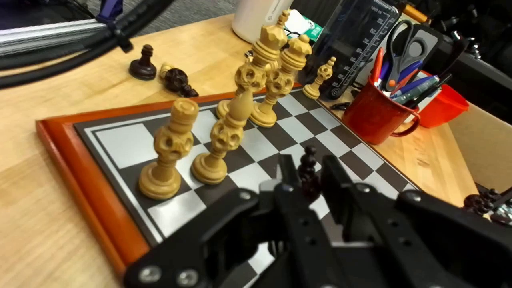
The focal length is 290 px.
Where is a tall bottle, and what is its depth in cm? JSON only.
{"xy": [351, 48], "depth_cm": 46.0}
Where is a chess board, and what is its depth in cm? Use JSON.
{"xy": [102, 200], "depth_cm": 19.5}
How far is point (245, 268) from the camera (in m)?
0.201
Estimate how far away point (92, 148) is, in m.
0.219
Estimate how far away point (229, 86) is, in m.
0.416
